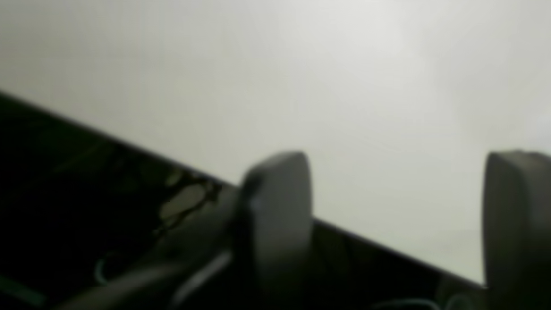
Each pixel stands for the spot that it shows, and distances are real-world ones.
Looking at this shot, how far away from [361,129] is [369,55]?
0.027 meters

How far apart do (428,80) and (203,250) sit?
0.413 feet

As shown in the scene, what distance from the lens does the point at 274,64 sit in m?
0.178

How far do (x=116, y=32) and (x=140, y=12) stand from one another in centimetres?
1.0

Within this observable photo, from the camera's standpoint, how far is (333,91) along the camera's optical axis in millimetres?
178

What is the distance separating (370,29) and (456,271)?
0.095m

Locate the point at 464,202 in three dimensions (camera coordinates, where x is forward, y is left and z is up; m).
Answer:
(0.173, -0.071, -0.017)

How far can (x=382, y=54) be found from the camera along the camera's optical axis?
0.180 m

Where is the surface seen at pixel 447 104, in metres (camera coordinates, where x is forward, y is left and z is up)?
(0.178, -0.065, 0.020)

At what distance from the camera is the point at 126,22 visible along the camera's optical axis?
0.587ft

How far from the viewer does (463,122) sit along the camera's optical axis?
17.7cm

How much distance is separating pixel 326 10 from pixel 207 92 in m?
0.051

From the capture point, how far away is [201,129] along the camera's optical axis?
0.175 m

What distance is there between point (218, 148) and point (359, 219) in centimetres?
5.3

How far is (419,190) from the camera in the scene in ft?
0.569

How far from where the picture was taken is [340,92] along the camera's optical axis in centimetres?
17.7

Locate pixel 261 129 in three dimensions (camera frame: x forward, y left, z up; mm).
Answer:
(175, 4, 8)

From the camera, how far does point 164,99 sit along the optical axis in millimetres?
176
